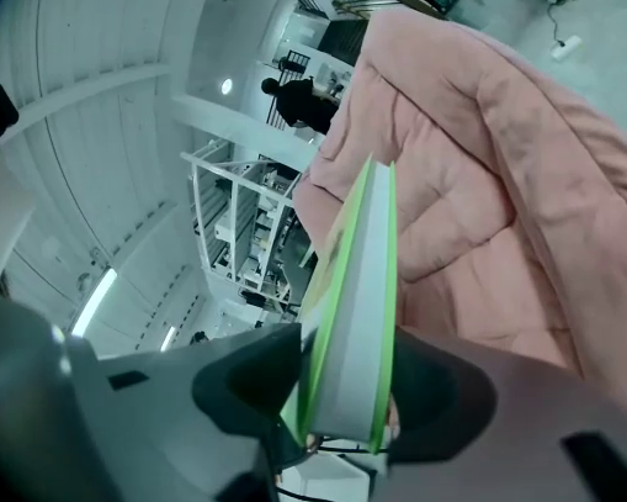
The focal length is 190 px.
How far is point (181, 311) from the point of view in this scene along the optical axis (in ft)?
13.722

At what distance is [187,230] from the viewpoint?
3145mm

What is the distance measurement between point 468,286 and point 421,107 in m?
0.370

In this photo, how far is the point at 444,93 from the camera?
0.594 ft

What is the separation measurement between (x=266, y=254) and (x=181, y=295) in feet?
10.877

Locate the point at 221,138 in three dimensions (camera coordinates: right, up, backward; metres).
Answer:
(-1.002, 1.139, -1.685)

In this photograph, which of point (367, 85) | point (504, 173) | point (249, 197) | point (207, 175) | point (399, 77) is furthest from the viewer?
point (249, 197)

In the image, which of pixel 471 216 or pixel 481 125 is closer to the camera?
pixel 481 125

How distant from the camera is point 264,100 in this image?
353.8 cm

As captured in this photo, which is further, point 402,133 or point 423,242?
point 423,242

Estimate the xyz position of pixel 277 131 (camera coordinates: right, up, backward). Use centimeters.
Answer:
(-35.7, 108.5, -151.7)

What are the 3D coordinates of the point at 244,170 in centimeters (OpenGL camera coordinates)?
(-62.6, 69.3, -153.8)

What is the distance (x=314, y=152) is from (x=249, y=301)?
451.3 cm

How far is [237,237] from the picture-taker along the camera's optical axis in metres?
2.064

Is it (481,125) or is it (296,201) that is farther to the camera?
(296,201)

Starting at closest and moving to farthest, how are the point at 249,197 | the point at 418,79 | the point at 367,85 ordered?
1. the point at 418,79
2. the point at 367,85
3. the point at 249,197

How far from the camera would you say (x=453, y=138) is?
0.251m

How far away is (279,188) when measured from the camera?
1593 millimetres

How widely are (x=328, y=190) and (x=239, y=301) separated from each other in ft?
16.954

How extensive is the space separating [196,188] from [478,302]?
1990mm

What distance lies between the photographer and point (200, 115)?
1487 millimetres

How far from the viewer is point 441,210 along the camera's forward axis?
0.347 m

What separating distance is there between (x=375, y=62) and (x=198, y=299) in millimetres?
5771
